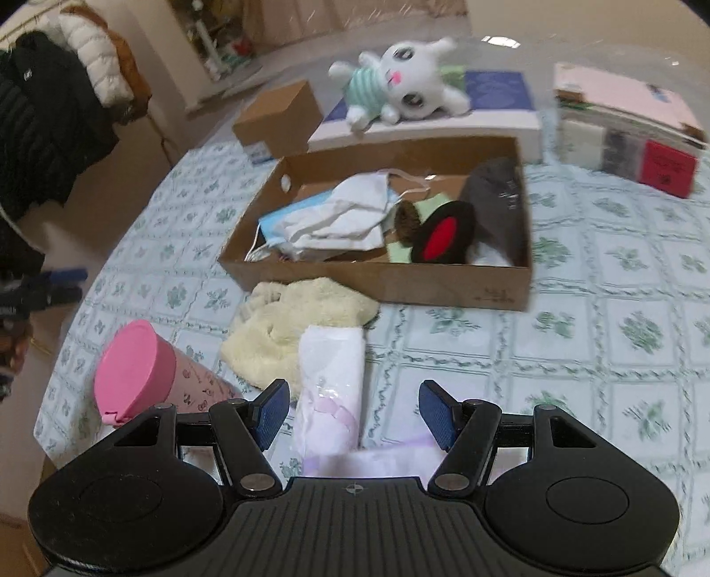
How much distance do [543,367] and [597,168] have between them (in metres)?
0.32

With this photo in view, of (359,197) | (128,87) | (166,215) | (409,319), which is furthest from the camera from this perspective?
(128,87)

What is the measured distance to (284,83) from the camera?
93.3cm

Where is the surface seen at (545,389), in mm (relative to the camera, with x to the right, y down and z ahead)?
(161, 69, 240)

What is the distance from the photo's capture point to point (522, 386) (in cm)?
24.9

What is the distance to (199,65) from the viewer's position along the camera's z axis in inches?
53.90

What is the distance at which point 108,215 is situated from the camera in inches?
48.09

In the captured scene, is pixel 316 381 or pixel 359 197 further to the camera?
pixel 359 197

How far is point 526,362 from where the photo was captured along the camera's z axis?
0.847 ft

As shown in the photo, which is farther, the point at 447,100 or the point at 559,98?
the point at 447,100

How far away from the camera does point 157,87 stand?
49.10 inches

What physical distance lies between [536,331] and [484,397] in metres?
0.08

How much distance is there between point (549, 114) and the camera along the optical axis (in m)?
0.44

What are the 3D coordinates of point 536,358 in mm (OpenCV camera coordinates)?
(158, 45, 256)

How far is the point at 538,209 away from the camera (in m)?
0.34

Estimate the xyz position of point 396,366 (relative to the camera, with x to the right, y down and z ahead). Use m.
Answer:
(0.038, 0.054, 0.299)

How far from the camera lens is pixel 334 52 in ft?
3.60

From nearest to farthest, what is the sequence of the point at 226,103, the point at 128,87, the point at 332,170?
the point at 332,170 → the point at 128,87 → the point at 226,103

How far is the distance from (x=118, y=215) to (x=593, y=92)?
5.868 feet

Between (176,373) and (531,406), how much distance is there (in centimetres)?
29.3

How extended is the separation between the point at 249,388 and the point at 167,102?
5.938 feet

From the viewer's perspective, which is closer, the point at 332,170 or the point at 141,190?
the point at 332,170

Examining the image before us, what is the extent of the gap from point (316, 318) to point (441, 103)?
1.134 ft
